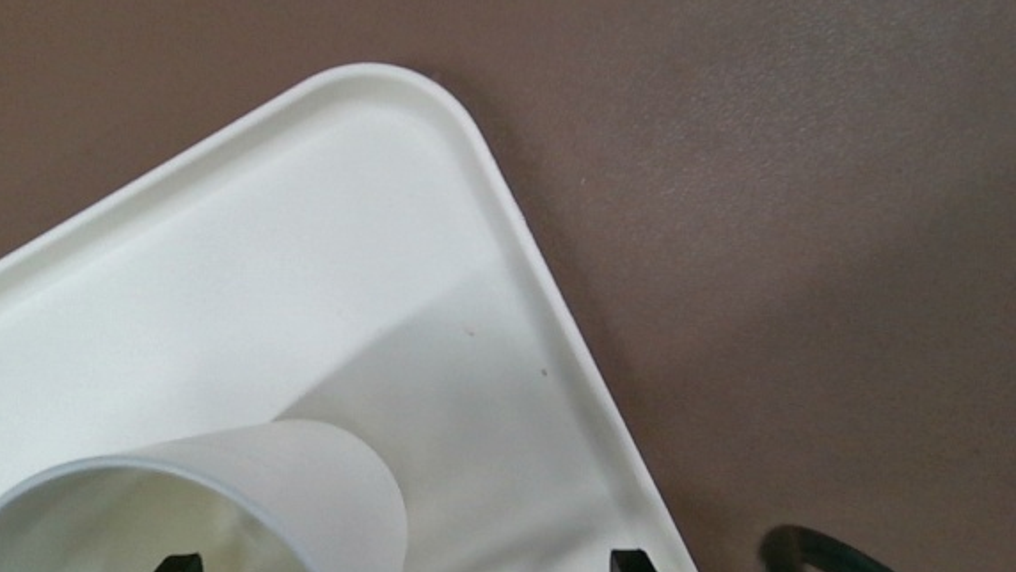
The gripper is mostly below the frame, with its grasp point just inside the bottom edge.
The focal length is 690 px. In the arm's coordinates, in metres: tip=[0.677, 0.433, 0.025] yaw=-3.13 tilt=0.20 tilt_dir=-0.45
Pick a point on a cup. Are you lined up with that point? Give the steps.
Cup: pixel (288, 505)
Going straight down, the gripper lands at: (406, 562)
Offset right in the image: about -0.013 m
Offset up in the image: about 0.025 m
Image right, in the arm's axes = (cos(yaw), sin(yaw)) = (cos(-3.13), sin(-3.13)) = (-1.000, -0.012)
Image up, in the arm's axes = (-sin(yaw), cos(yaw)) = (0.012, -1.000)
Move = offset right * image right + offset up * image up = -0.013 * (-1.000, -0.012) + 0.025 * (0.012, -1.000) = (0.013, -0.025) m
New position = tip + move = (0.677, 0.433) + (0.013, -0.025) = (0.690, 0.408) m
Length of the move = sqrt(0.013^2 + (-0.025)^2) = 0.028 m
Lined up (within 0.02 m)? 0.028 >= 0.02, so no
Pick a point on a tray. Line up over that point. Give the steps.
Tray: pixel (331, 263)
Going straight down, the gripper lands at: (406, 562)
Offset right in the image: about -0.025 m
Offset up in the image: about 0.072 m
Image right, in the arm's axes = (cos(yaw), sin(yaw)) = (cos(-3.13), sin(-3.13)) = (-1.000, -0.012)
Image up, in the arm's axes = (-sin(yaw), cos(yaw)) = (0.012, -1.000)
Move = offset right * image right + offset up * image up = -0.025 * (-1.000, -0.012) + 0.072 * (0.012, -1.000) = (0.026, -0.072) m
New position = tip + move = (0.677, 0.433) + (0.026, -0.072) = (0.703, 0.361) m
Length of the move = sqrt(0.026^2 + (-0.072)^2) = 0.077 m
Lined up already (within 0.02 m)? 0.077 >= 0.02, so no
